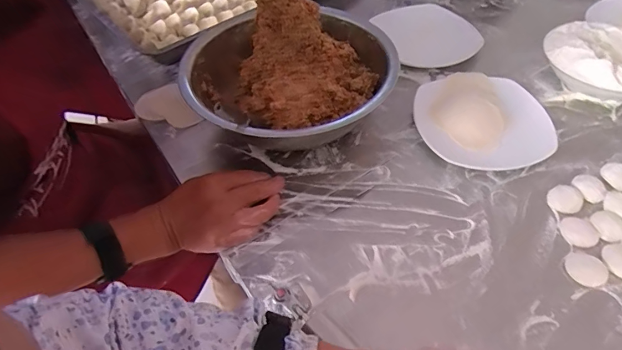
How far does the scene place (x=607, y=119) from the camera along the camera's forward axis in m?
0.55

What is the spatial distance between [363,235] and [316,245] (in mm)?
55

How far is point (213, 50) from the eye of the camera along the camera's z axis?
0.61m

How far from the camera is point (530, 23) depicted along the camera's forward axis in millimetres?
745

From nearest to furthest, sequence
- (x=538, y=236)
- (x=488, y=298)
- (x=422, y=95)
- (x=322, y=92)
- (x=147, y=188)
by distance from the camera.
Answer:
(x=488, y=298) → (x=538, y=236) → (x=322, y=92) → (x=422, y=95) → (x=147, y=188)

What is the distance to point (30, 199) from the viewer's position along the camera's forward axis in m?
0.46

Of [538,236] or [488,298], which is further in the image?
[538,236]

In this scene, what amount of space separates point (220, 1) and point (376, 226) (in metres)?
0.55

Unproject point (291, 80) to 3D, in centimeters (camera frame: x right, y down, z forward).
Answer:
(-2.4, -12.5, 52.8)

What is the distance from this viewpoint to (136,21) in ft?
2.40

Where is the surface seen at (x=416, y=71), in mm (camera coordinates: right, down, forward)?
(173, -169, 642)

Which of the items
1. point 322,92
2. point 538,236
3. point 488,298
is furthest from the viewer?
point 322,92

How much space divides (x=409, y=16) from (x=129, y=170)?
21.01 inches

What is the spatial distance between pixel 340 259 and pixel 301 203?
9.0 centimetres

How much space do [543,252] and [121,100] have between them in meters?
0.93

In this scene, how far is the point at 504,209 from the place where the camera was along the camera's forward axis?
47.0 cm

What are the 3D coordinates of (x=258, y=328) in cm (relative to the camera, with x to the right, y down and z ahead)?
(-3.6, 10.6, 28.6)

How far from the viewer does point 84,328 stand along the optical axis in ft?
0.81

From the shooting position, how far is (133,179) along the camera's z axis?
0.63 m

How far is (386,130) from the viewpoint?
22.28 inches

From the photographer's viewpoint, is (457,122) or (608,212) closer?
(608,212)

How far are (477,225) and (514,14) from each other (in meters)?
0.54
